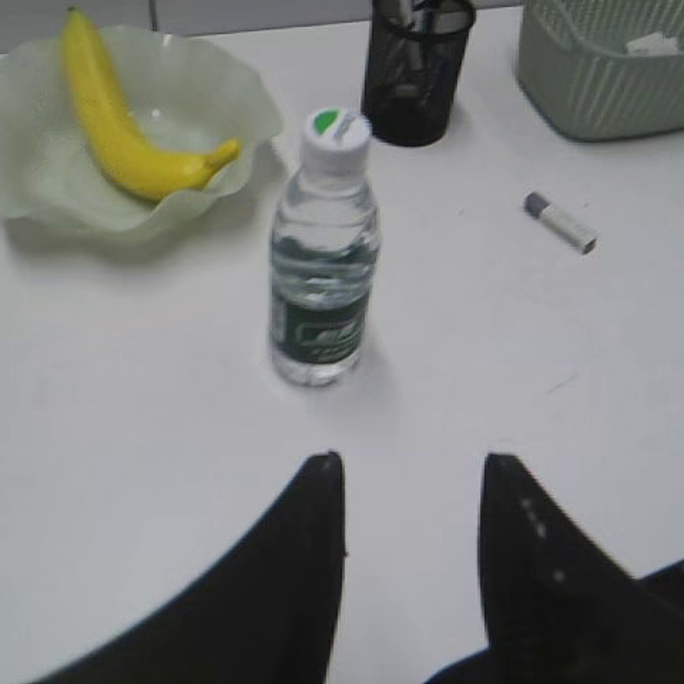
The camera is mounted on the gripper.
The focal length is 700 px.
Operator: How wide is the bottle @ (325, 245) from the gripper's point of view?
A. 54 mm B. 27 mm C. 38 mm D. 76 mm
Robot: A
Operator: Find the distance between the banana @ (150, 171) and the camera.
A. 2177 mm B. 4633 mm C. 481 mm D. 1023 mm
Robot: C
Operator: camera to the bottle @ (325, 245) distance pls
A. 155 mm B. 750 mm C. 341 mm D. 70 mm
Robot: C
